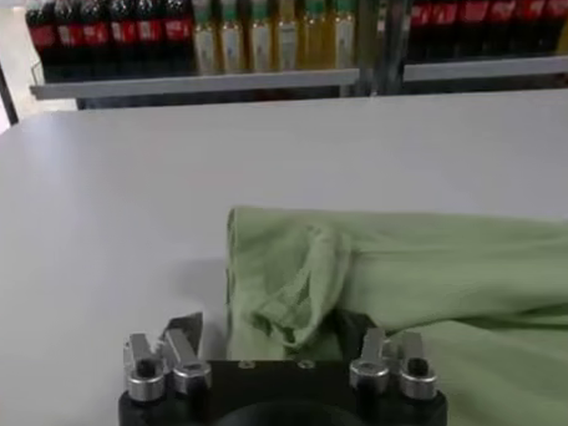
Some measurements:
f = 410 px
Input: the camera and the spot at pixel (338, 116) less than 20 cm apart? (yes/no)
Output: No.
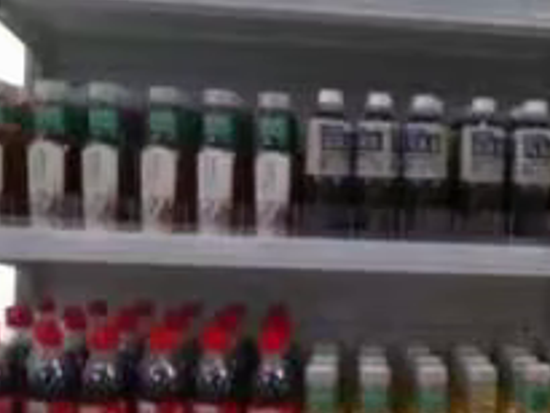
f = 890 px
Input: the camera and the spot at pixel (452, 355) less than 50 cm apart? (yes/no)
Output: No.
